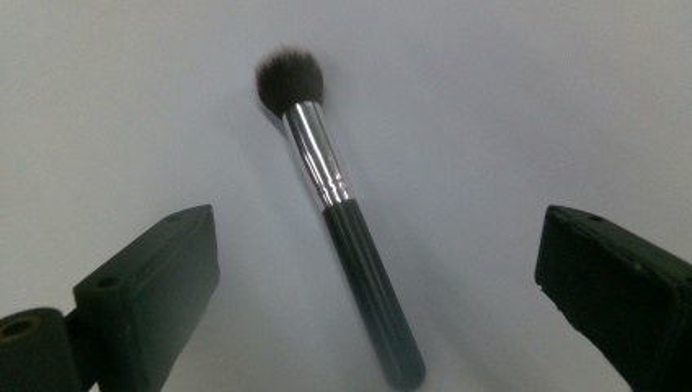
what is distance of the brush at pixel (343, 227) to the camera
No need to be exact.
150 mm
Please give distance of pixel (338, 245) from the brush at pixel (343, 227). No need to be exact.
8 mm
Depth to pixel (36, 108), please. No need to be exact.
199 mm
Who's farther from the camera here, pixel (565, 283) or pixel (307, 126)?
pixel (307, 126)
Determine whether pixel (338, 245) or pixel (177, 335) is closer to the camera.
pixel (177, 335)
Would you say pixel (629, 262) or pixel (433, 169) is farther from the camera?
pixel (433, 169)
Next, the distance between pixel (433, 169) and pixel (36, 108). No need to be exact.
222 mm
